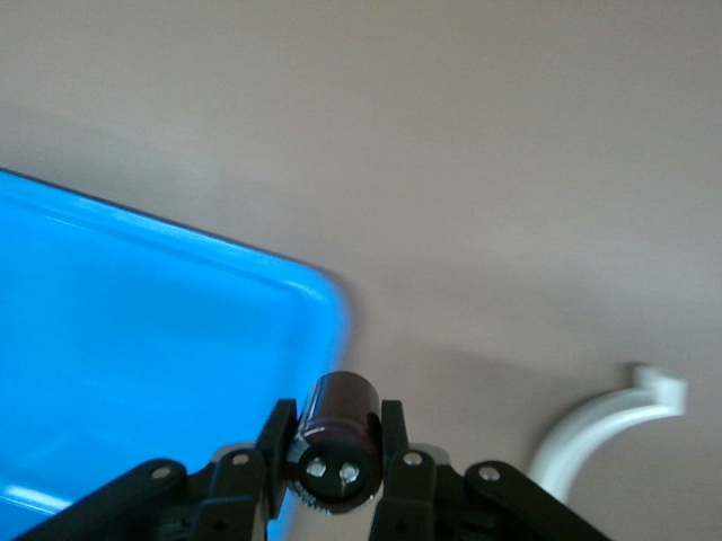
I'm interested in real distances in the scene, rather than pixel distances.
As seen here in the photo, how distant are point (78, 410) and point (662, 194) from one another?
1.450 ft

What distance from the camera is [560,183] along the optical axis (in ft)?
0.963

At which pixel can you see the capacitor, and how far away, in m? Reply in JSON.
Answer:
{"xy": [335, 433], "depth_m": 0.132}

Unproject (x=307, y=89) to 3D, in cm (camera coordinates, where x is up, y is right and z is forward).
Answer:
(12.5, -3.8, 29.3)

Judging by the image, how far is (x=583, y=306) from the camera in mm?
301

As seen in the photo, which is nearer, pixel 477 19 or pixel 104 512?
pixel 104 512

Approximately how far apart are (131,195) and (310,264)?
135mm

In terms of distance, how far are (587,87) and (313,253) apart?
0.702 ft

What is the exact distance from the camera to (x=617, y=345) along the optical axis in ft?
0.992

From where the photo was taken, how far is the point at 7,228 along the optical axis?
0.308m

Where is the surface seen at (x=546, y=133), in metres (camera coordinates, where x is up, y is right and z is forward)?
(0.095, 0.122, 0.291)

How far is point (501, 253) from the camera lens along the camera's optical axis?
11.78 inches

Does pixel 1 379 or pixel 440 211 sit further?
pixel 1 379

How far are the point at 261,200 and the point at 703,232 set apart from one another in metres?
0.302

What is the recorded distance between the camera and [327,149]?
29.6cm

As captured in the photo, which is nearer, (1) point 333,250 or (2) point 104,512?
(2) point 104,512

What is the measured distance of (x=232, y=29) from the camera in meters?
0.291

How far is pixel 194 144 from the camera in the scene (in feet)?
0.981
